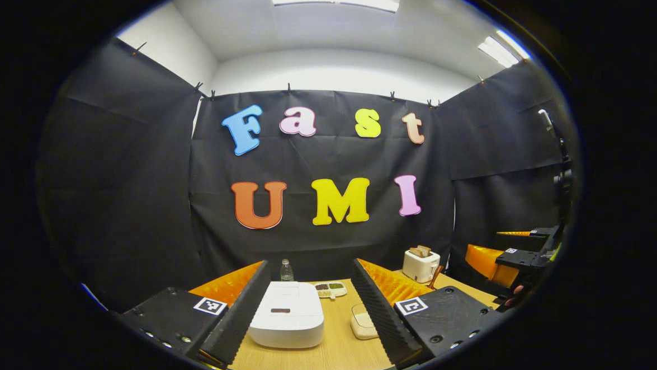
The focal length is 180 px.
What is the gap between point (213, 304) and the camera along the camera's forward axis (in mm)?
57

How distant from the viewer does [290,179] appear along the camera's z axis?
96.4 cm

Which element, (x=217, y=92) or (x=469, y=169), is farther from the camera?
(x=217, y=92)

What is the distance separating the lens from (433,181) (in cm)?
104.0

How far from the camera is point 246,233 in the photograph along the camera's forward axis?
85.9 centimetres

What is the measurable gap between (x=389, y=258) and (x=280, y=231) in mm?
687

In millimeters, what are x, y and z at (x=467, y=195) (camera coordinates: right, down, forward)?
(905, 72, 901)

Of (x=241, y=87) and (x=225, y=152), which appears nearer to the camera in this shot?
(x=225, y=152)

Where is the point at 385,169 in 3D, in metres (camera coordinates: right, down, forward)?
(0.337, -0.100, 1.012)

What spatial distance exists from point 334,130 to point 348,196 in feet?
1.46

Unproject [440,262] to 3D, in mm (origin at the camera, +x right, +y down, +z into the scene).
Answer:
(807, 612, 968)

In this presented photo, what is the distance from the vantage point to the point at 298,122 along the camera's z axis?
986mm

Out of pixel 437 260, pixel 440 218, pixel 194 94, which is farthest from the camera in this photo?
pixel 440 218

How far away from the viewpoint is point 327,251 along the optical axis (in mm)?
939

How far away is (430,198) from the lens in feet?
3.40

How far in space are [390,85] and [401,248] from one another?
1.33m

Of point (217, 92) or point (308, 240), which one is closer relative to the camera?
point (308, 240)

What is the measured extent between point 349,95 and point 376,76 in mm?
415

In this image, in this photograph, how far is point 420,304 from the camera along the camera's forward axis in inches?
2.42

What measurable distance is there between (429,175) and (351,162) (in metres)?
0.54

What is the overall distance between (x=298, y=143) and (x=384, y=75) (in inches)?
39.57

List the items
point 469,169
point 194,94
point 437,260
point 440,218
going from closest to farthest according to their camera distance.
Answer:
point 437,260
point 194,94
point 469,169
point 440,218

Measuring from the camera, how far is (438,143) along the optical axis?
3.473ft
